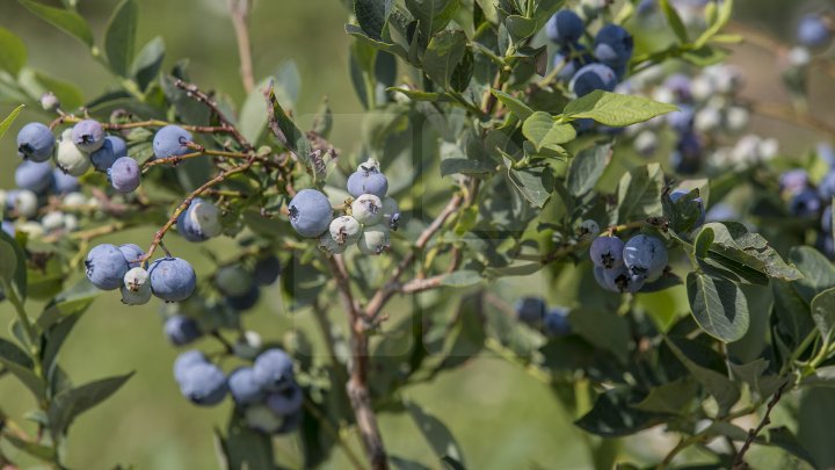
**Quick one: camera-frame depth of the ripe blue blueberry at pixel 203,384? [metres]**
about 0.548 m

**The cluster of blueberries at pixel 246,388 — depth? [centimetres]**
about 54.7 cm

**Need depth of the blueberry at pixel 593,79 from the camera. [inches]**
about 18.7 in

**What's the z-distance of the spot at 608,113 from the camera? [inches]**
about 16.7 in

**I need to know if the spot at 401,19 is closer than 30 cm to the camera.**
no

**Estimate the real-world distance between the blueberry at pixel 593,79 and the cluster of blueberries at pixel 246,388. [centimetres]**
about 17.5 cm

